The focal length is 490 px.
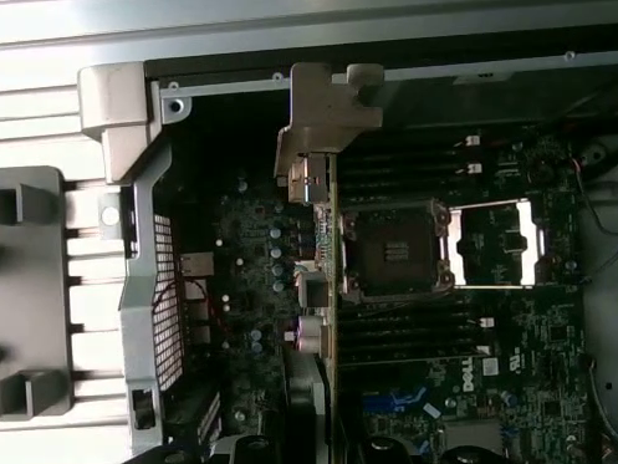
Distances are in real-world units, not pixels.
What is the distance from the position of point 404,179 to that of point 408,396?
0.166 m

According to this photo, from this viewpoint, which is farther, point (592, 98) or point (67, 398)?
point (67, 398)

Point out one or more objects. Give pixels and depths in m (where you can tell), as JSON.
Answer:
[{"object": "CPU socket", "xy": [392, 249], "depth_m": 0.382}, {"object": "motherboard", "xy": [260, 244], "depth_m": 0.381}, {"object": "gpu", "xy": [315, 294]}]

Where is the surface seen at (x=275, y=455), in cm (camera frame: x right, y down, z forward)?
(-0.7, 4.7, 10.1)

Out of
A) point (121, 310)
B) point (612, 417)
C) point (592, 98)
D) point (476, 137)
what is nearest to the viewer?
point (121, 310)

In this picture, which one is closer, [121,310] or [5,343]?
[121,310]

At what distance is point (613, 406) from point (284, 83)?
0.370 metres

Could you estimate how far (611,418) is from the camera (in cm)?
39.7

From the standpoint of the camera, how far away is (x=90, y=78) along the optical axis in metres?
0.235

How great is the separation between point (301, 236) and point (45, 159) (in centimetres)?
22.4

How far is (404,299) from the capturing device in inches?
14.96

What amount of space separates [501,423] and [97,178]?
378 mm

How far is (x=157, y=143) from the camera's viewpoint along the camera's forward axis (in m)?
0.242

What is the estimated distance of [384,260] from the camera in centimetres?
38.1

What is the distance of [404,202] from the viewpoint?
384 mm

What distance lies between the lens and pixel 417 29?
16.01 inches

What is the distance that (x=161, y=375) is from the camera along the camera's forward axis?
289mm

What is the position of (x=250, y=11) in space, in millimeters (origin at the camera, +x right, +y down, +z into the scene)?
(-48, -178, 405)
